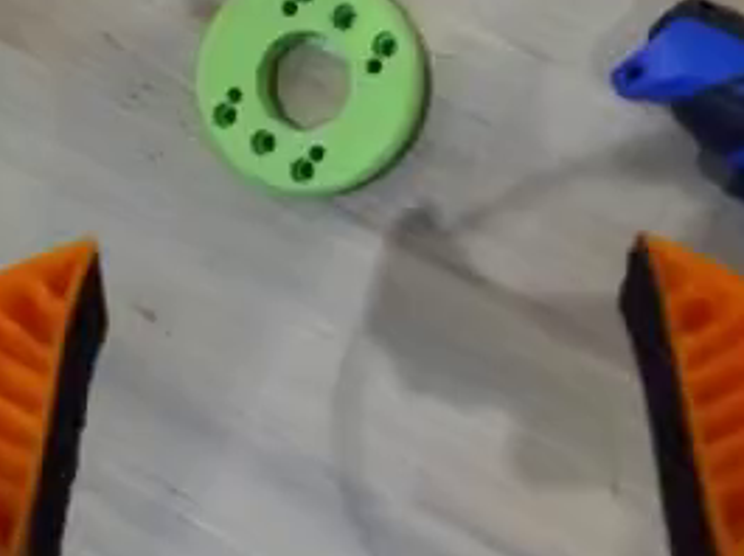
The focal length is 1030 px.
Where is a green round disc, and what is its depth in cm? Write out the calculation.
Location: (293, 7)
Edges: (197, 81), (425, 81)
Size in the image = 425 - 197 = 228 px
Physical size: about 8.9 cm
Depth = focal length * physical size / size in the image = 1030 * 8.9 / 228 = 40.2 cm
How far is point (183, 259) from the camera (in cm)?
43.1
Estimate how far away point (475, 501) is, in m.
0.410
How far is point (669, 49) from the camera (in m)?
0.351
